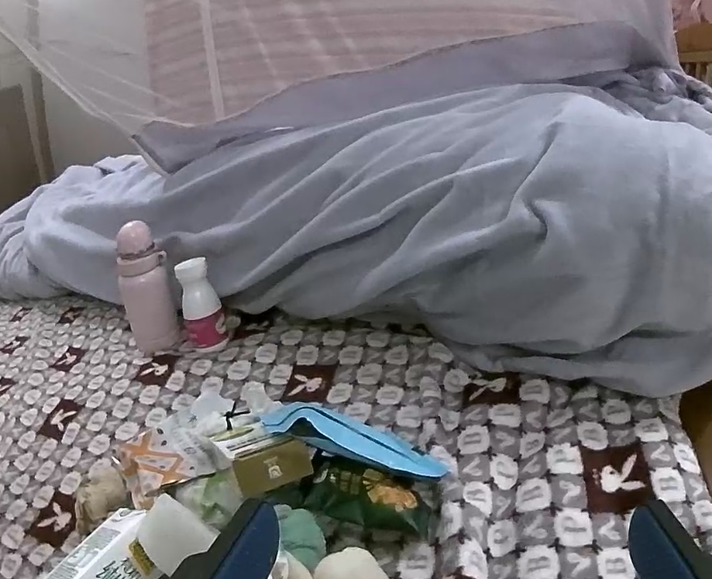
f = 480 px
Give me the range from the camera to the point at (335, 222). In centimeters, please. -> approx. 44.0 cm
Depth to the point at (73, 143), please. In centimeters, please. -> approx. 180.3 cm
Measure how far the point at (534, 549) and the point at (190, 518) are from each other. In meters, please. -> approx. 0.218 m
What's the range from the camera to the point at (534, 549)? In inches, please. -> approx. 9.5 in
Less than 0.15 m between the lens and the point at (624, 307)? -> no
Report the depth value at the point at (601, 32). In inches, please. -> approx. 18.9 in
